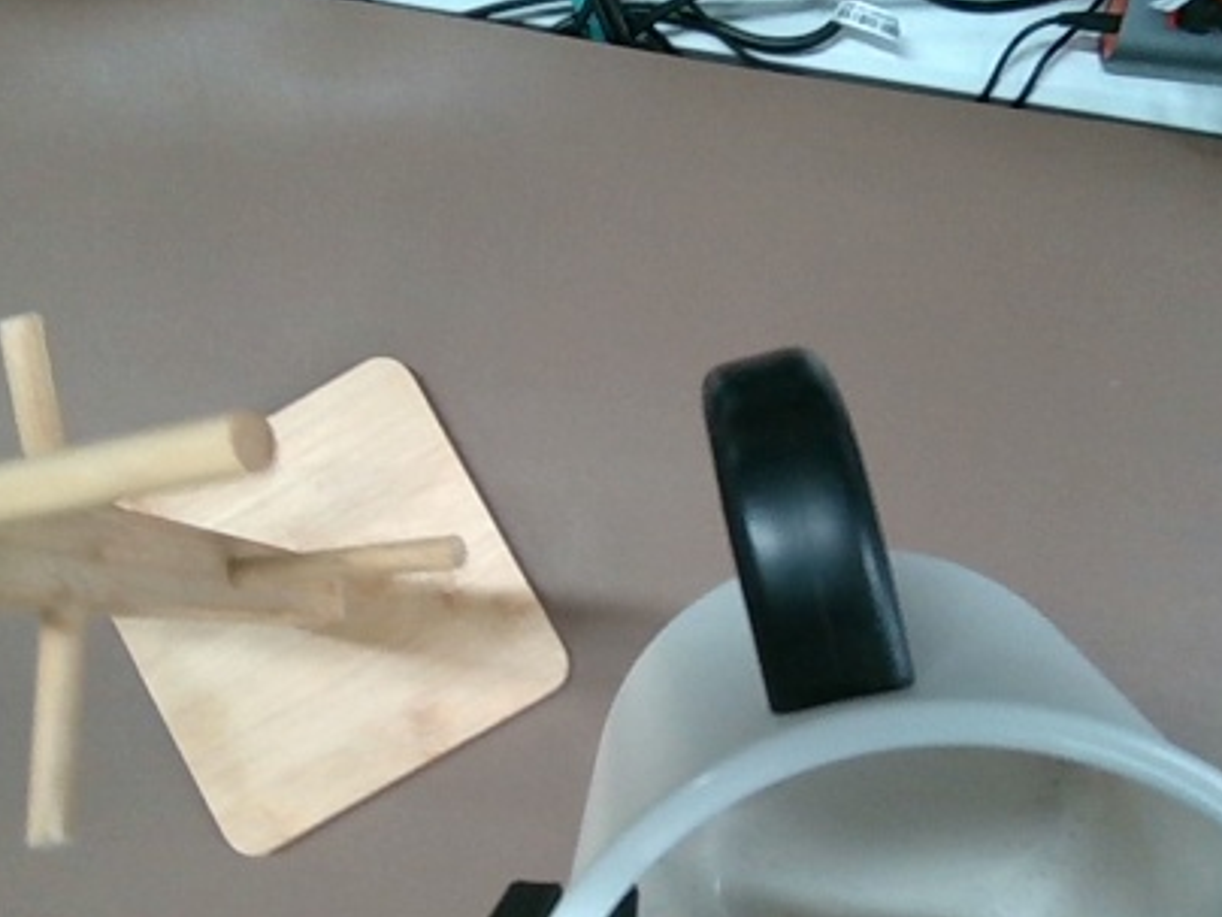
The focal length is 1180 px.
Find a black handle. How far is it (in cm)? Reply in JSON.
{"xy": [803, 528], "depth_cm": 11.7}
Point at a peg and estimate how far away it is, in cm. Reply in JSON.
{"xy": [77, 482], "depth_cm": 17.3}
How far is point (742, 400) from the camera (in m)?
0.120
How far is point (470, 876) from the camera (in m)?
0.486
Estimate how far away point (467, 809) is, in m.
0.489
